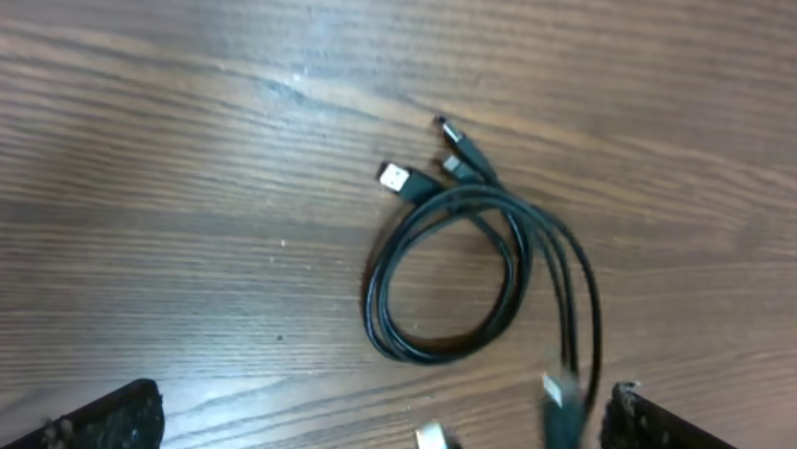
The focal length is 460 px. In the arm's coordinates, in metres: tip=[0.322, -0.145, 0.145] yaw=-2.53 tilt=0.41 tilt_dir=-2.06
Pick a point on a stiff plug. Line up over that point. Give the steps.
Stiff plug: pixel (395, 176)
Going straight down, the gripper lands at: (279, 235)
Error right in the picture ~ 0.062 m
Error up in the picture ~ 0.029 m
Picture right, in the arm's axes = (cos(yaw), sin(yaw)) = (cos(-2.53), sin(-2.53)) = (-0.819, -0.574)
Picture up, in the arm's axes = (-sin(yaw), cos(yaw)) = (0.574, -0.819)
Move = error right * picture right + error up * picture up = 0.062 * (-0.819, -0.574) + 0.029 * (0.574, -0.819) = (-0.034, -0.059) m
New position = tip + move = (0.322, -0.145) + (-0.034, -0.059) = (0.288, -0.204) m
Length of the move = sqrt((-0.034)**2 + (-0.059)**2) = 0.068 m
Already lined up (within 0.02 m)? 0.068 >= 0.02, so no
